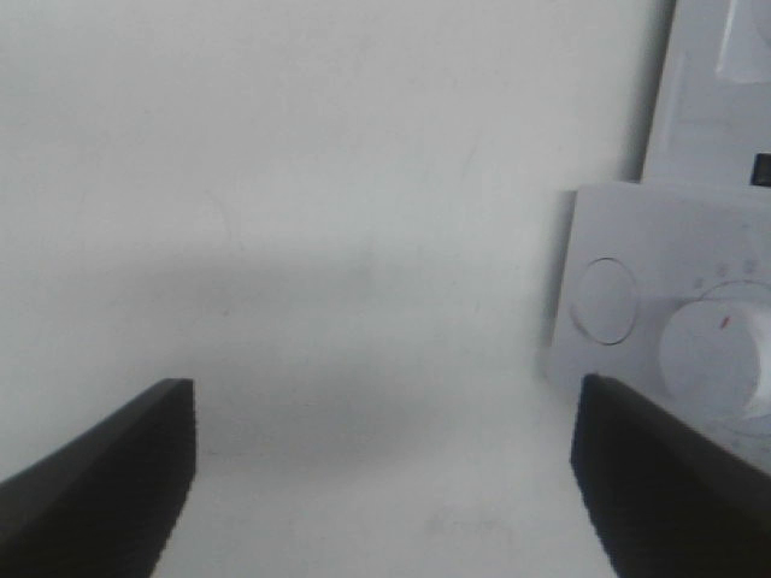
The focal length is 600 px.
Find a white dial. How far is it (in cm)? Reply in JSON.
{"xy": [722, 354], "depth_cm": 18.5}
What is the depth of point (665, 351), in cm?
20.5
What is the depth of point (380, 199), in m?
0.251
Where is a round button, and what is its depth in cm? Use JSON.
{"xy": [604, 300], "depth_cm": 25.4}
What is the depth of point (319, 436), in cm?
26.7
